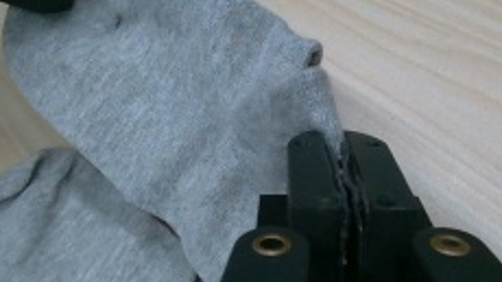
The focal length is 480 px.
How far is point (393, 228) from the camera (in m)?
0.074
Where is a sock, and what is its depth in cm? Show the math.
Location: (175, 79)
Edge pixels: (94, 165), (259, 5)
Span in the image = sqrt((259 - 94)^2 + (165 - 5)^2) = 230 px
Physical span: about 8.0 cm
Depth = focal length * physical span / span in the image = 480 * 8.0 / 230 = 16.7 cm
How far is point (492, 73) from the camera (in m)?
0.190
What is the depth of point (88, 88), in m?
0.169
